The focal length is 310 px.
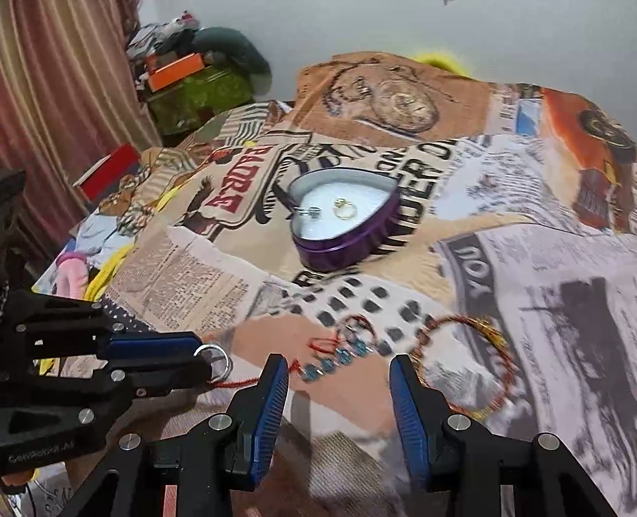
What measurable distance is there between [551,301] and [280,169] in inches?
12.05

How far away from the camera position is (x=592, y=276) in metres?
0.167

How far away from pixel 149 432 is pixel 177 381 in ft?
0.112

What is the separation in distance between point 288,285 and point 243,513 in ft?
0.575

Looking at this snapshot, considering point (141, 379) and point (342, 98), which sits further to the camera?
point (342, 98)

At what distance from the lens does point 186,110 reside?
1.376 metres

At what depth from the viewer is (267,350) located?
0.526 feet

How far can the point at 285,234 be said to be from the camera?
0.292m

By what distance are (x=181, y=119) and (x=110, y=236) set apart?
106.7cm

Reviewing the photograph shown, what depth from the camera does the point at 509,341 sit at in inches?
5.71

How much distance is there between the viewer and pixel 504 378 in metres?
0.127

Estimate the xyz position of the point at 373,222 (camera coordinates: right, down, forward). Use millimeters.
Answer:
(43, -28, 236)

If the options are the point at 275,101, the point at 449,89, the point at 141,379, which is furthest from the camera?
the point at 275,101

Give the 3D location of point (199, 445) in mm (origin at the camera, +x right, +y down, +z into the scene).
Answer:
(-31, 47, 64)

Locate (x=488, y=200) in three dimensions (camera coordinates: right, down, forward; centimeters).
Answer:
(15.5, -5.7, 25.1)

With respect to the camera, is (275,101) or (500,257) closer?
(500,257)

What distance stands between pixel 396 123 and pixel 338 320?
452 millimetres

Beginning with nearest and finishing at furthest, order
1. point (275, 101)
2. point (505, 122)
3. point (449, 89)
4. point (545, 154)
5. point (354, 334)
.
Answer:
point (354, 334) → point (545, 154) → point (505, 122) → point (449, 89) → point (275, 101)

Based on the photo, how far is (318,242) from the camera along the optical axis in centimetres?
22.8

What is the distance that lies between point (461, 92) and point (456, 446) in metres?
0.713

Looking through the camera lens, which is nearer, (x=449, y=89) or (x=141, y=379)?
(x=141, y=379)

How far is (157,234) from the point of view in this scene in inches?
13.22

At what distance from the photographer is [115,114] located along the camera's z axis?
134.1cm
